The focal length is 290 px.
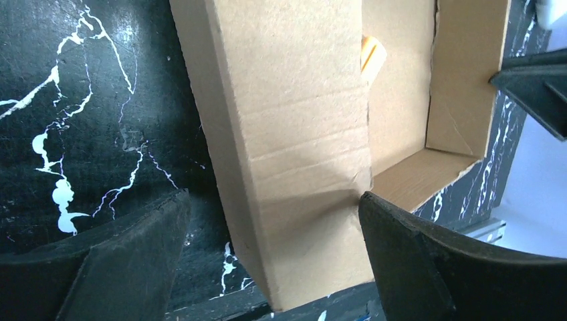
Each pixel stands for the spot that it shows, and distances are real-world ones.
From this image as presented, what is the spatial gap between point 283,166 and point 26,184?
120 millimetres

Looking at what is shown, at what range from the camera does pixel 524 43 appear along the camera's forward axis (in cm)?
43.9

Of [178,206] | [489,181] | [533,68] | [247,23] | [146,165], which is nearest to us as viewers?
[247,23]

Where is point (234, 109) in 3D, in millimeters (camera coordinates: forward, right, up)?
(116, -18, 22)

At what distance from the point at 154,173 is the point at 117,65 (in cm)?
6.0

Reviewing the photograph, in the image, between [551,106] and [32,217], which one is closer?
[32,217]

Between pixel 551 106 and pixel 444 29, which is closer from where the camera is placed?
pixel 551 106

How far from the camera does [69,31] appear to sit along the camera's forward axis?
12.9 centimetres

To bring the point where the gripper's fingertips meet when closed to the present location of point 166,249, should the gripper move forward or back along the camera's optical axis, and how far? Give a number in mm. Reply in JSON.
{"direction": "back", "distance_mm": 30}

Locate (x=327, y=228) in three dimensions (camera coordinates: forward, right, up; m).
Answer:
(0.150, 0.025, -0.034)

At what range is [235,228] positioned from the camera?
170 millimetres

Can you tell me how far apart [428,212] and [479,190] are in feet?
0.55

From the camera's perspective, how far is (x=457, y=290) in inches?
2.70

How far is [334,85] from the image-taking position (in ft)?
0.42

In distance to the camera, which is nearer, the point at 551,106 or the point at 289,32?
the point at 289,32

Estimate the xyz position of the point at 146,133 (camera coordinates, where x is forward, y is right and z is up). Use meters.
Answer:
(0.158, -0.072, 0.016)

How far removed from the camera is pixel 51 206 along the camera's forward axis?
0.14 m

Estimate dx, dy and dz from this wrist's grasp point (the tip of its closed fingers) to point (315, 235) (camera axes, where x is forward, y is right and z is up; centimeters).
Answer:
(-0.1, 2.2, -2.0)

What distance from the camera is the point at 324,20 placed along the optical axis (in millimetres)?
119

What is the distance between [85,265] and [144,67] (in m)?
0.11

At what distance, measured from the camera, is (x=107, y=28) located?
0.447 feet

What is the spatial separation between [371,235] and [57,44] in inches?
6.49

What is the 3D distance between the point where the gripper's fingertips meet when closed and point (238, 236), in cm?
4.0

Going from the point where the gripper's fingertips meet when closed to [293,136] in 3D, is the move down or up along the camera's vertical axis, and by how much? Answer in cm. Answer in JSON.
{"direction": "up", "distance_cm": 2.9}

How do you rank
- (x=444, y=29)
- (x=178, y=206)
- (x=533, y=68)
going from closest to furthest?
(x=178, y=206) → (x=533, y=68) → (x=444, y=29)

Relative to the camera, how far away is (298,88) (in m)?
0.12

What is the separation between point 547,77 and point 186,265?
0.32m
